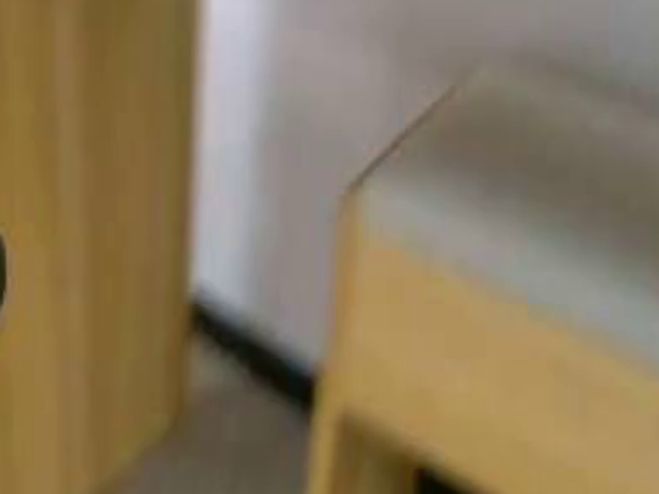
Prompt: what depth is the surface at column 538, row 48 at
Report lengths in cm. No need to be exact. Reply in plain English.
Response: The surface at column 538, row 48 appears at a camera distance of 73 cm.

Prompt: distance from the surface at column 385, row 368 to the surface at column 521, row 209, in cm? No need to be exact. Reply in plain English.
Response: As the crow flies, the surface at column 385, row 368 to the surface at column 521, row 209 is 12 cm.

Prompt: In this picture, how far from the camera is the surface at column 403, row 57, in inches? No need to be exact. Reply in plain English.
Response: In camera coordinates, the surface at column 403, row 57 has a depth of 31 in.

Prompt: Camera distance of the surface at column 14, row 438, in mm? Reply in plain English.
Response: The distance from the camera to the surface at column 14, row 438 is 720 mm.

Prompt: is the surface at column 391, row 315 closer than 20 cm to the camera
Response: no

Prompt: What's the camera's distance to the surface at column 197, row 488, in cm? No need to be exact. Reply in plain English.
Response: The surface at column 197, row 488 is at a depth of 87 cm.

